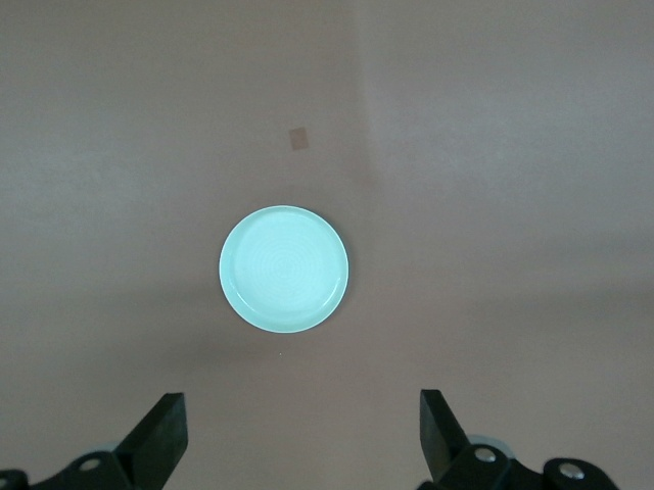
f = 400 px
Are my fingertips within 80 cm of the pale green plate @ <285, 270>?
yes
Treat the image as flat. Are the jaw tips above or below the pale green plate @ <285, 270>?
below
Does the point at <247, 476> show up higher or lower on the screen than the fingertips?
lower
